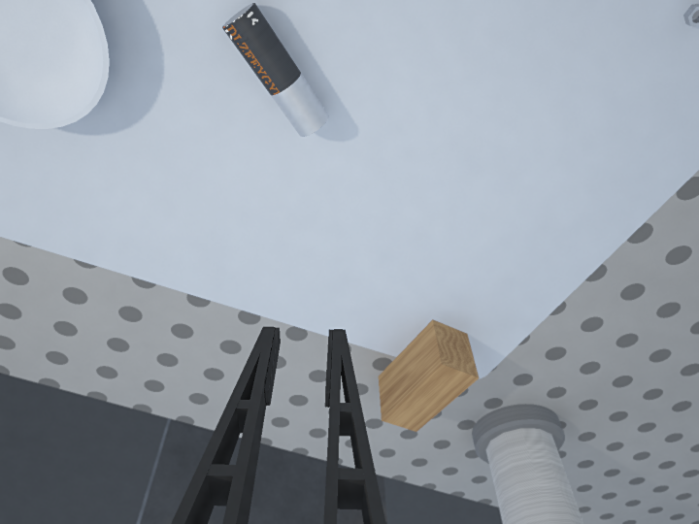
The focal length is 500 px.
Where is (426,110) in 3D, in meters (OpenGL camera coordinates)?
(0.046, 0.091, -0.299)

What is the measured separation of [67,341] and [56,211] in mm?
139

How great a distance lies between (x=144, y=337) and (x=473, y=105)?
1.048 ft

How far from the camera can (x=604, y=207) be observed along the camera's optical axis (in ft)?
1.134

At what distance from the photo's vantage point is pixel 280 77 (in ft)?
0.868

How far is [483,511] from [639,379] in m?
2.369

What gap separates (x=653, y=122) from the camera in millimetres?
306

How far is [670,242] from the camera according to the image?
0.366 m

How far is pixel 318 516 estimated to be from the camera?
1.505 m

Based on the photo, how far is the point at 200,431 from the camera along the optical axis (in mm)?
1504

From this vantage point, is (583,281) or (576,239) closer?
(576,239)

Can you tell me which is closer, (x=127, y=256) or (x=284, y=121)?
(x=284, y=121)

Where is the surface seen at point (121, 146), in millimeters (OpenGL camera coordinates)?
(-142, 72, -311)

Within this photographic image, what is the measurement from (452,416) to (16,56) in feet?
1.500

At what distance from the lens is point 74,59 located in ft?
0.895

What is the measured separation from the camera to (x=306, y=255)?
1.211ft

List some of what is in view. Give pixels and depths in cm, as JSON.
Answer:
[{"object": "nut", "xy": [689, 16], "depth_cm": 26.3}, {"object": "block", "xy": [426, 376], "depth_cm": 39.0}, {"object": "battery", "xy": [276, 70], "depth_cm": 26.2}, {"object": "bowl", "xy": [50, 61], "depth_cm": 27.4}]

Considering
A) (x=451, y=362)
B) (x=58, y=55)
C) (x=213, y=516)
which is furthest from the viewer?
(x=213, y=516)
